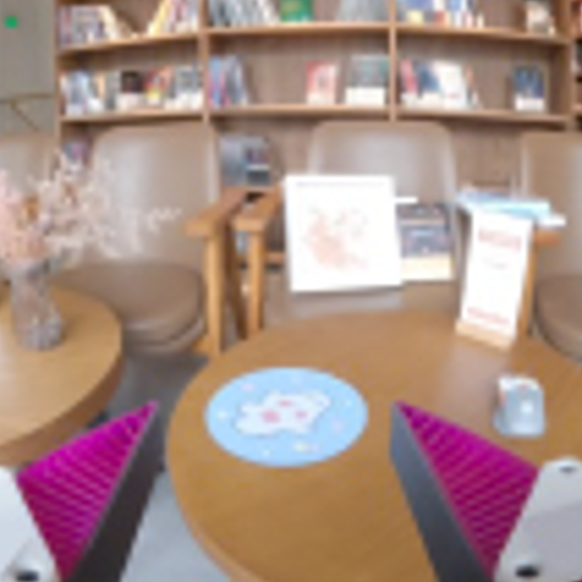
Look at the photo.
Checking the small dark mouse at [518, 409] against the spot at [474, 227], the one with less depth is the small dark mouse at [518, 409].
In this image, the spot at [452, 370] is behind the round tabletop at [370, 524] by roughly 0.245 m.
Comparing the spot at [524, 52] and the spot at [431, 271], the more distant object is the spot at [524, 52].
The picture puts the spot at [480, 524] at a depth of 0.093 m.
The depth of the spot at [156, 370] is 1.654 m.
The spot at [79, 52] sits 2.203 m from the camera.
